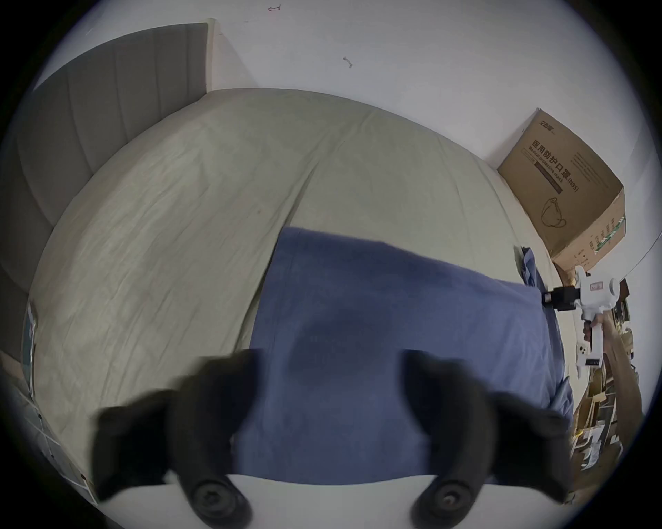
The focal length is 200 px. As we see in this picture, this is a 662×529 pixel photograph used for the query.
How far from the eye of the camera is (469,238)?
28.1 cm

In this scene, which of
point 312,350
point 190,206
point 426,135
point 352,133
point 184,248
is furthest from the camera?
point 426,135

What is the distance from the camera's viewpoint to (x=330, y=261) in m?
0.181

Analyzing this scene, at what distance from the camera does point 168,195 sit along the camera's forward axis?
19.3 cm

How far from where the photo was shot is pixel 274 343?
0.138 metres

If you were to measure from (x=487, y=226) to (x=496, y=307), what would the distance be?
0.213 metres

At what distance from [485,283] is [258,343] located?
0.298 m

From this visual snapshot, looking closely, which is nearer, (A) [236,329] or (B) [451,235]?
(A) [236,329]

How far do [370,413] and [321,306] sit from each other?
0.319 ft

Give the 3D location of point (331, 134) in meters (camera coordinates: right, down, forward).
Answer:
(0.001, -0.279, 0.356)

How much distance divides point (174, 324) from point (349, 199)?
244 mm

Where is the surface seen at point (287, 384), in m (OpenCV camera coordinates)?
(-0.032, 0.087, 0.123)

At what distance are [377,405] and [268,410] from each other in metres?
0.084

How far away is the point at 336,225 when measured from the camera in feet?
0.730

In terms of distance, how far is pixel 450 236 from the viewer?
0.268m

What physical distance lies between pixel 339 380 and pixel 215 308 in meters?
0.118

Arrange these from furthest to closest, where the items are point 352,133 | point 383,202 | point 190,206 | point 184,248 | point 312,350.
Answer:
point 352,133 > point 383,202 > point 190,206 > point 184,248 > point 312,350

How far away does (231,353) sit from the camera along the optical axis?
5.24 inches

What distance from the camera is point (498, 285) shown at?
0.239 metres

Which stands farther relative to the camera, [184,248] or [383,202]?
[383,202]

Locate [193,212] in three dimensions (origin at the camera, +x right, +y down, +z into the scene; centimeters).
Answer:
(-16.2, -6.3, 18.9)

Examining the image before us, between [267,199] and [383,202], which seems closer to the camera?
[267,199]

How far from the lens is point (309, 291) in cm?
16.1
